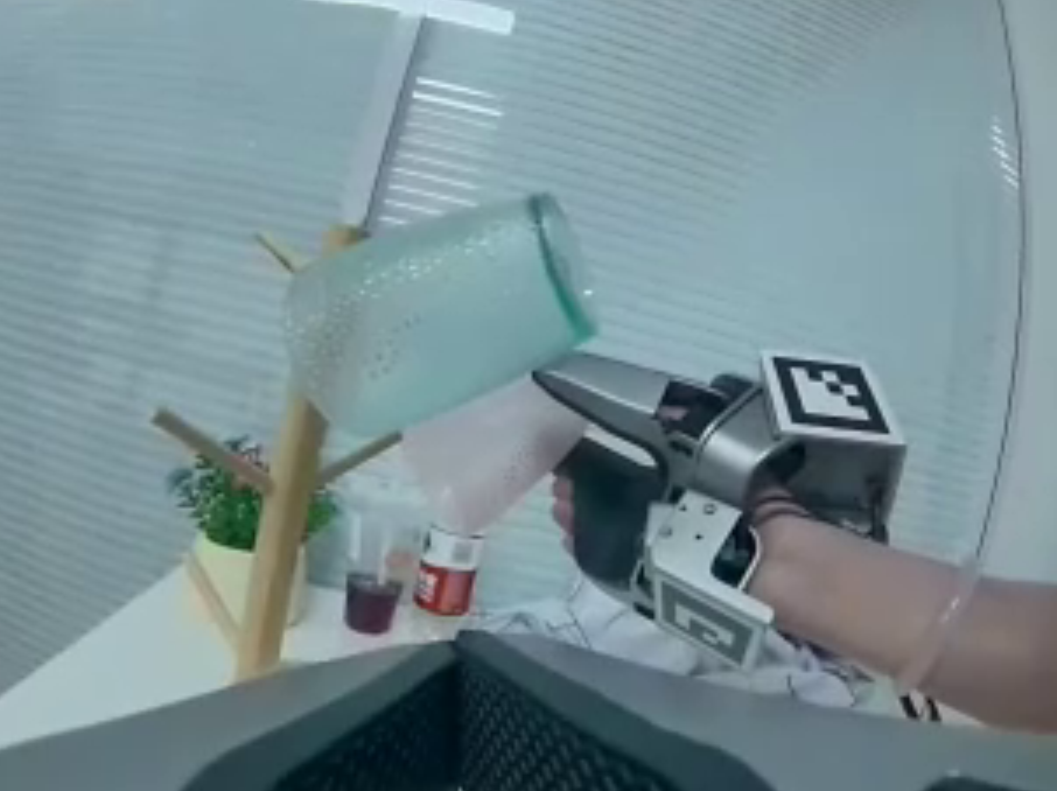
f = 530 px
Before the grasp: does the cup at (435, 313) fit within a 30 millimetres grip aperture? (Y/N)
N
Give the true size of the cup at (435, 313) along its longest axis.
107 millimetres
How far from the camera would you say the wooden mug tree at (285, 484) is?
229 millimetres
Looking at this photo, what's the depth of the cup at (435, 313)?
170 millimetres
